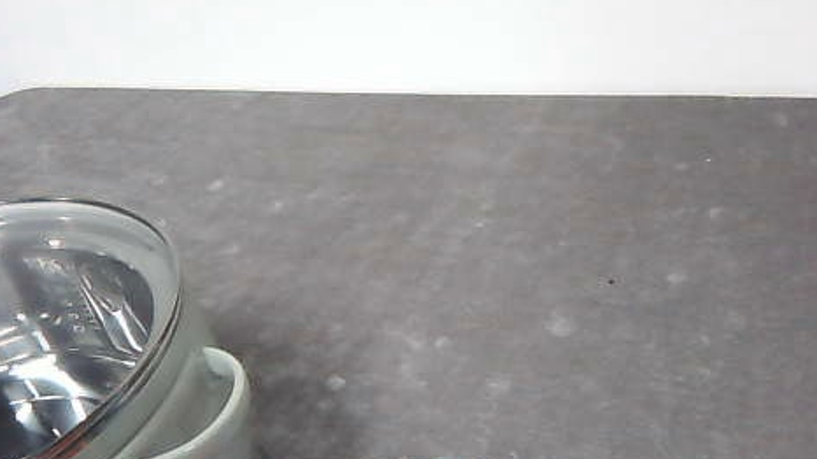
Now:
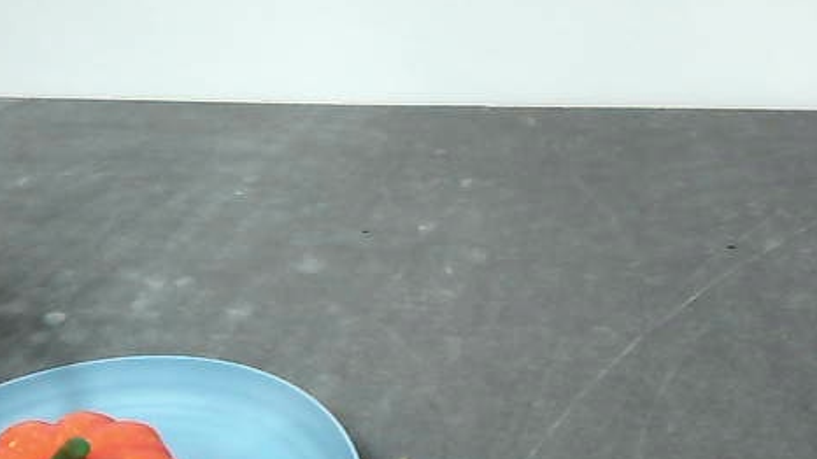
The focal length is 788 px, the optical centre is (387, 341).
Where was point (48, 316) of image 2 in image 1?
[329, 380]
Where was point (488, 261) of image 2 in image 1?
[747, 330]
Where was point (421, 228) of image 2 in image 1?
[671, 279]
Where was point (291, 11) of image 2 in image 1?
[521, 3]
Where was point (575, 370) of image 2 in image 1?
out of view
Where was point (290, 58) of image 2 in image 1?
[516, 49]
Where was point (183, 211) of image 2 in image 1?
[428, 249]
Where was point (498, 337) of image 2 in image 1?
[766, 436]
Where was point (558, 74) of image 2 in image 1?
[816, 62]
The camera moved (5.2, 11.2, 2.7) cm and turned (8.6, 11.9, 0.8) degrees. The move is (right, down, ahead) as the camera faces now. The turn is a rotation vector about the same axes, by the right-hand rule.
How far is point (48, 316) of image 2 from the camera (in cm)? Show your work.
Match in image 1: (329, 380)
Lens distortion: small
With the camera's turn undone = (329, 380) rotated by (-8.6, -11.9, -0.8) degrees = (158, 507)
Shift in y = 507 - 316 = 191 px
Pixels from centre = 507 - 341 = 166 px
Depth = (focal length × move down - pixels from centre × move ahead) / shift = (788 × 11.2 - 166 × 2.7) / 191 = (8825.6 - 448.2) / 191 = 8377.4 / 191 = 43.9 cm
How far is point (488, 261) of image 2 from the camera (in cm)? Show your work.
Match in image 1: (747, 330)
Lens distortion: small
With the camera's turn undone = (747, 330) rotated by (-8.6, -11.9, -0.8) degrees = (566, 442)
Shift in y = 442 - 261 = 181 px
Pixels from centre = 442 - 341 = 101 px
Depth = (focal length × move down - pixels from centre × move ahead) / shift = (788 × 11.2 - 101 × 2.7) / 181 = (8825.6 - 272.7) / 181 = 8552.9 / 181 = 47.3 cm
